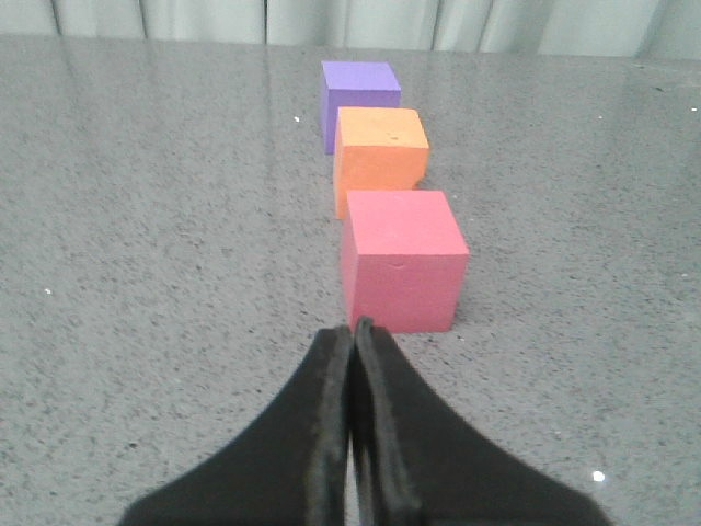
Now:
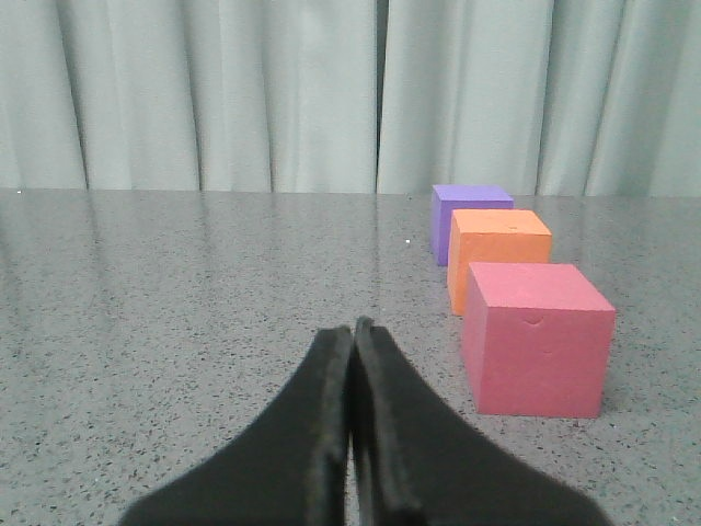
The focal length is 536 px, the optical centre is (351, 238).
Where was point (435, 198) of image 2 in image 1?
[323, 81]
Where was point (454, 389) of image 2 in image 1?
[330, 309]
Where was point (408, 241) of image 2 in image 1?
[297, 119]
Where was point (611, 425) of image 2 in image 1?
[459, 338]
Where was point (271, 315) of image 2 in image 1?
[152, 225]
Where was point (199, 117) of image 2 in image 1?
out of view
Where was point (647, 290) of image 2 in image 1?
[514, 182]
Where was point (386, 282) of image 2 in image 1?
[272, 177]
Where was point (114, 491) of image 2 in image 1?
[8, 448]
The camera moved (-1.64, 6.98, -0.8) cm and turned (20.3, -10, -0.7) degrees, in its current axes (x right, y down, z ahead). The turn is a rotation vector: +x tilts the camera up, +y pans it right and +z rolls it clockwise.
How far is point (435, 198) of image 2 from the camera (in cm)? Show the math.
In image 1: (323, 81)
Lens distortion: small
With the camera's turn undone = (323, 81) rotated by (-20.3, 10, 0.7) degrees = (418, 276)
Parallax in y = 276 − 198 = 78 px
Pixels from centre = 276 − 238 = 38 px
Depth = (focal length × move down − pixels from centre × move ahead) ÷ parallax = (536 × 6.98 − 38 × (-0.8)) ÷ 78 = (3741.28 − (-30.4)) ÷ 78 = 3771.68 ÷ 78 = 48.4 cm
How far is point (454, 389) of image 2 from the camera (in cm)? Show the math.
In image 1: (330, 309)
Lens distortion: small
With the camera's turn undone = (330, 309) rotated by (-20.3, 10, 0.7) degrees = (426, 524)
Parallax in y = 524 − 389 = 135 px
Pixels from centre = 524 − 238 = 286 px
Depth = (focal length × move down − pixels from centre × move ahead) ÷ parallax = (536 × 6.98 − 286 × (-0.8)) ÷ 135 = (3741.28 − (-228.8)) ÷ 135 = 3970.08 ÷ 135 = 29.4 cm
